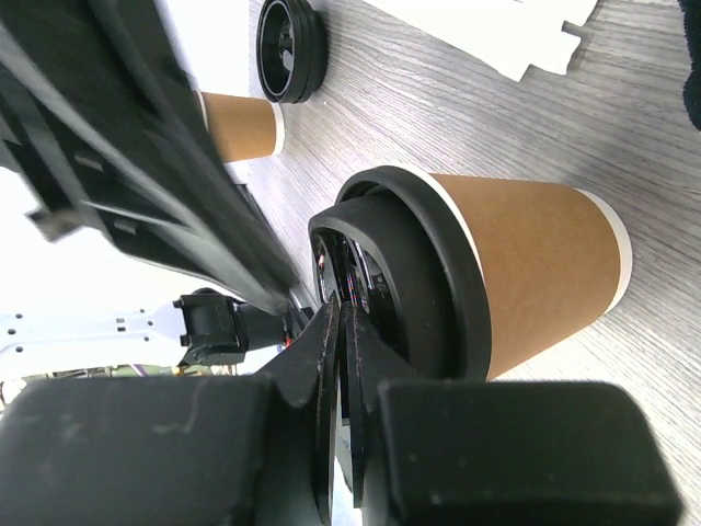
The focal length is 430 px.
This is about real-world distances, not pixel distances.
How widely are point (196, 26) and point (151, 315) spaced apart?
1.360 ft

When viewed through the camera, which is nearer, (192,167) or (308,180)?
(192,167)

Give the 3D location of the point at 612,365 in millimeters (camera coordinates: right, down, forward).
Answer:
(111, 44, 180)

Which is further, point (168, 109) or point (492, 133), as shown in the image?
point (492, 133)

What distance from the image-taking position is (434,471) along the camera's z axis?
0.105ft

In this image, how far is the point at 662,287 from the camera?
15.9 centimetres

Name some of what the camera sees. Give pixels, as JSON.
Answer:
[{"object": "loose black lid", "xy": [290, 49]}]

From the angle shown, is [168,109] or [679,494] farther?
[168,109]

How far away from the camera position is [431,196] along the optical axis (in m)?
0.125

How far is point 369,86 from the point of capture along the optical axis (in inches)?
12.61

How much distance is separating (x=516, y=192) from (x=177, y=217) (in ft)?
0.379

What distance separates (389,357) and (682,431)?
0.139 metres

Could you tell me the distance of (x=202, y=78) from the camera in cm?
64.7

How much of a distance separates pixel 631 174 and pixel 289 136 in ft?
1.277

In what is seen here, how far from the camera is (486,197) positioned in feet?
0.444

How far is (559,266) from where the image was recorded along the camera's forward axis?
5.35 inches

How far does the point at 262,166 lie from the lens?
60.5 centimetres

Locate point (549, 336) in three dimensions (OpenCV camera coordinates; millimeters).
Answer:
(65, 24, 140)
